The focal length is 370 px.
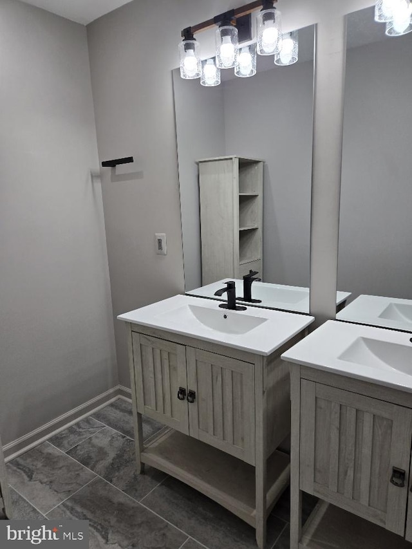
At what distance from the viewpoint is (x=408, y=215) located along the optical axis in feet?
4.82

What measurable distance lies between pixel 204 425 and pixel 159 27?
2040 millimetres

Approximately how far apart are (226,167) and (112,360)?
1.63 m

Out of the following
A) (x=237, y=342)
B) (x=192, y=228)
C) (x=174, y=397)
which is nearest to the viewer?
(x=237, y=342)

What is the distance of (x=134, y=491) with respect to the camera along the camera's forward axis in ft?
6.10

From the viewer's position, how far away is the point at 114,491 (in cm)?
186

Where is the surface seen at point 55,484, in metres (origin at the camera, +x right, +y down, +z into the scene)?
(-0.79, 1.10, 1.93)

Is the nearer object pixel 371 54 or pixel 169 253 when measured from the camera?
pixel 371 54

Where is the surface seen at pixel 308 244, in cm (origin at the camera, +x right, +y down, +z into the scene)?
(47, -14, 171)

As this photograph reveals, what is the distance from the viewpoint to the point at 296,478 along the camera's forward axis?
4.46 ft

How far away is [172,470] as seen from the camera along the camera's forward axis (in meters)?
1.82

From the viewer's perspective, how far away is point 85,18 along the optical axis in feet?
7.30

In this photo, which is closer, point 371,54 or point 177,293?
point 371,54

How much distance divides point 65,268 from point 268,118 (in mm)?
1510

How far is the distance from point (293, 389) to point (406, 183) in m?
0.91

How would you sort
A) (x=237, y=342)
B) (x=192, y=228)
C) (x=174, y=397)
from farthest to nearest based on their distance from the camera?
(x=192, y=228), (x=174, y=397), (x=237, y=342)

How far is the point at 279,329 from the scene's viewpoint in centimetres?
156

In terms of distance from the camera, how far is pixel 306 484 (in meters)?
1.34

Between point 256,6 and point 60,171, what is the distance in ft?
4.63

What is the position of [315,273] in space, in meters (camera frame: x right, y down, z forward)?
(0.51, 0.00, 1.71)

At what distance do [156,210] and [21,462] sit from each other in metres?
1.66

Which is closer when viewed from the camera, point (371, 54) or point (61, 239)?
point (371, 54)

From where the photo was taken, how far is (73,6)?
6.81 feet
